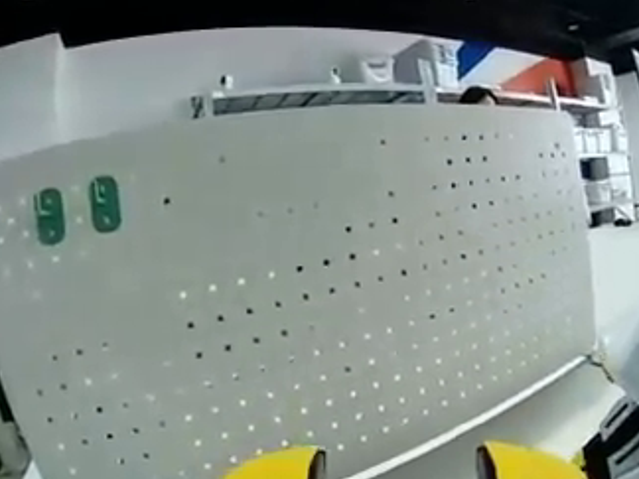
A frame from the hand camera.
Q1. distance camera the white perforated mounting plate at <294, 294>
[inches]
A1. ~14.2in

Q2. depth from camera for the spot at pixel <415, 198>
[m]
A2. ~0.403m

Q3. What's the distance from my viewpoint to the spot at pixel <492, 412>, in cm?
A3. ~43.9cm

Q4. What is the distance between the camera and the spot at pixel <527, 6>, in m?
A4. ~3.094m

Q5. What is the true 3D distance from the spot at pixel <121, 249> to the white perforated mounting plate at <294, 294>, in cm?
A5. ~15.4cm

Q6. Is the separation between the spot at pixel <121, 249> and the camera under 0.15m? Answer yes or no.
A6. No

